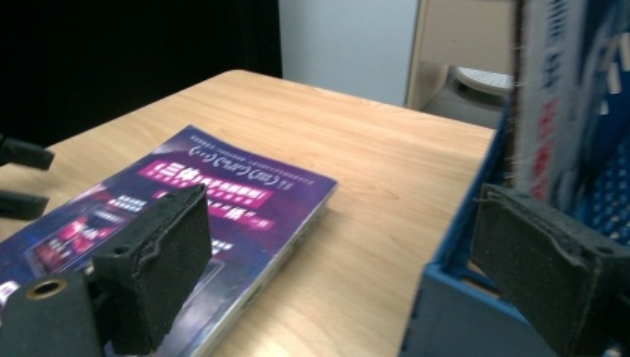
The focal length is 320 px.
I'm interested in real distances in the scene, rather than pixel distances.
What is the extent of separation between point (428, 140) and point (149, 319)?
378mm

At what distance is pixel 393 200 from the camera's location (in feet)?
1.02

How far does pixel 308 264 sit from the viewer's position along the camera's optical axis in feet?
0.83

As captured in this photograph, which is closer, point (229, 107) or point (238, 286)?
point (238, 286)

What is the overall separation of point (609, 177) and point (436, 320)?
22.3cm

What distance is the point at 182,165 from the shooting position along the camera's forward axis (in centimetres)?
30.8

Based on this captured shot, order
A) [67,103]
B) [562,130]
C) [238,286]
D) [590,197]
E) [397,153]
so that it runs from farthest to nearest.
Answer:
[67,103] → [397,153] → [590,197] → [238,286] → [562,130]

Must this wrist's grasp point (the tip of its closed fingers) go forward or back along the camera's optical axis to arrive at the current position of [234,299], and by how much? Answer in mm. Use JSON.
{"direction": "forward", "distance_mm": 83}

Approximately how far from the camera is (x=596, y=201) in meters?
0.27

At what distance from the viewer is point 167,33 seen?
4.774 feet

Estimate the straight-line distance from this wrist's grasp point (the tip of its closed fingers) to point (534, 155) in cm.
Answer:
9.7

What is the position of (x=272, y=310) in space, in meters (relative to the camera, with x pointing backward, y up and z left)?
(-0.224, -0.092, 0.029)

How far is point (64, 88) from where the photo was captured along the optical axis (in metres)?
1.20

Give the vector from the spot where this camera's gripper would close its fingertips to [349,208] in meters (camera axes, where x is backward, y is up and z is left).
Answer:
(-0.189, -0.022, -0.025)

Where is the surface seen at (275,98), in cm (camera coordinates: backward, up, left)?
(-50.2, 12.3, 5.9)

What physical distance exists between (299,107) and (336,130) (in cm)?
8.6

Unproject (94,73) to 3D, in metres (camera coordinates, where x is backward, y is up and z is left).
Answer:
(-1.270, 0.415, 0.870)

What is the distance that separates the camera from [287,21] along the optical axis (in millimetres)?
1688

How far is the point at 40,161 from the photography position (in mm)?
339

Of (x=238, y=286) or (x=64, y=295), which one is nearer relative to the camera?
(x=64, y=295)

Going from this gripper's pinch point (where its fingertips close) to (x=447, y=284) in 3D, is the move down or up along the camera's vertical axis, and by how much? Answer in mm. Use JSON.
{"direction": "down", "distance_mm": 39}

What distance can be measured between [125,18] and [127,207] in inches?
53.67

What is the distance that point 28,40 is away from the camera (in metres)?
1.06

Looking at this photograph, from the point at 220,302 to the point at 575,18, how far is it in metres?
0.23

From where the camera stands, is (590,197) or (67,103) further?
(67,103)

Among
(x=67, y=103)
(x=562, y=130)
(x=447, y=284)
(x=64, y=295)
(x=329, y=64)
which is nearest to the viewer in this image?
(x=64, y=295)

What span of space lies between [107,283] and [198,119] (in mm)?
422
